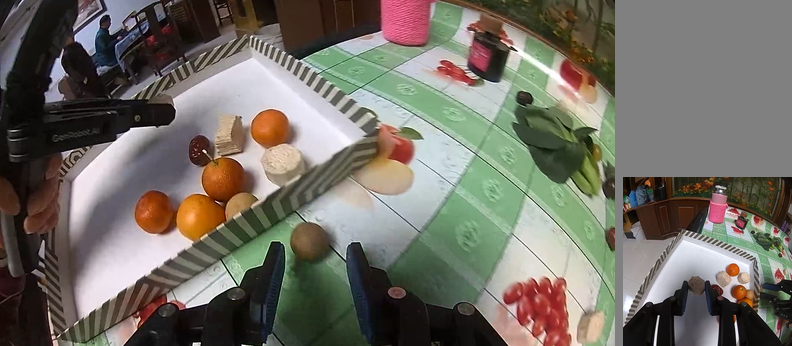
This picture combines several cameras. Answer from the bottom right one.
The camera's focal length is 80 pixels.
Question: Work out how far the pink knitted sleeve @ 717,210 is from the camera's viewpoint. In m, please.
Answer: 0.302 m

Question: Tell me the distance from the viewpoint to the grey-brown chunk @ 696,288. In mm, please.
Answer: 106 mm

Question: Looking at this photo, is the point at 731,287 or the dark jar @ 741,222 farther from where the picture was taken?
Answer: the dark jar @ 741,222

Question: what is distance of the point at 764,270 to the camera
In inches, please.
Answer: 9.2 in

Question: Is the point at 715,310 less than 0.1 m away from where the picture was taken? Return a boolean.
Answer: true

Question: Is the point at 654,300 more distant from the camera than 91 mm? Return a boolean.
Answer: true

